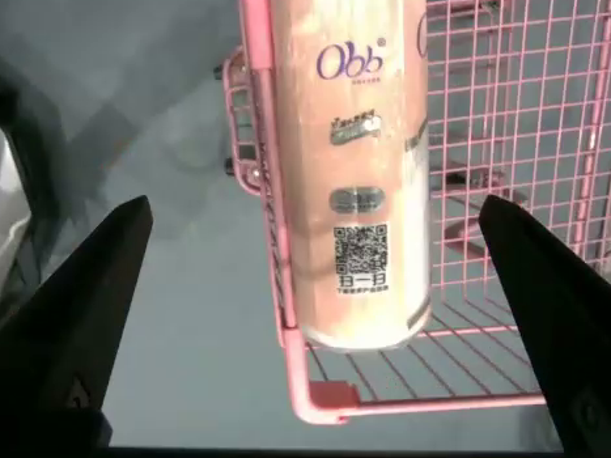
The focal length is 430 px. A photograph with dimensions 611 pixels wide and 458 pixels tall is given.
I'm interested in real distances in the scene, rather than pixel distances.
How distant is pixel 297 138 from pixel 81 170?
81.8cm

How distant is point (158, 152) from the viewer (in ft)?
2.920

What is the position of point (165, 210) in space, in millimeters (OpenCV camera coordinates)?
(-309, -41, 933)

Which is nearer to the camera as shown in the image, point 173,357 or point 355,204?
point 355,204

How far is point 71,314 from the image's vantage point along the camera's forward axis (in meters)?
0.079

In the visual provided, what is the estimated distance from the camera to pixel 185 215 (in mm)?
943

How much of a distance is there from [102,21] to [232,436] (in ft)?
3.436

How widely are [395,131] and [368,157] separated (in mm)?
18

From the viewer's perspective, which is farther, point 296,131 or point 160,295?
point 160,295

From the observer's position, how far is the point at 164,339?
1.044m

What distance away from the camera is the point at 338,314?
241mm

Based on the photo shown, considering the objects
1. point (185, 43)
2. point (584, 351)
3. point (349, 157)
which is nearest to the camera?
point (584, 351)

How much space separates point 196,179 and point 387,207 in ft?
2.478

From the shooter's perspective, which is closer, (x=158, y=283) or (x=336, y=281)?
(x=336, y=281)

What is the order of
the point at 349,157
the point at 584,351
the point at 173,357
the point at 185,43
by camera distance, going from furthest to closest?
1. the point at 173,357
2. the point at 185,43
3. the point at 349,157
4. the point at 584,351

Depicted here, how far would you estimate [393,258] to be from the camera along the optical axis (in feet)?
0.758

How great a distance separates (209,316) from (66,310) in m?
0.993

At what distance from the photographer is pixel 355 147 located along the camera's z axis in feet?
0.698

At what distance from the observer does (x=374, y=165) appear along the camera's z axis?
215mm

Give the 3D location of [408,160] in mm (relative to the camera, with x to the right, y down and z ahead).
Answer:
(51, -34, 221)

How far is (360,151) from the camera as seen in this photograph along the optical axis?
21.3 cm

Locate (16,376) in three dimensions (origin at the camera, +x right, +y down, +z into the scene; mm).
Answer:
(-46, 23, 66)

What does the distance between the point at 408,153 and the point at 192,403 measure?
108.5cm
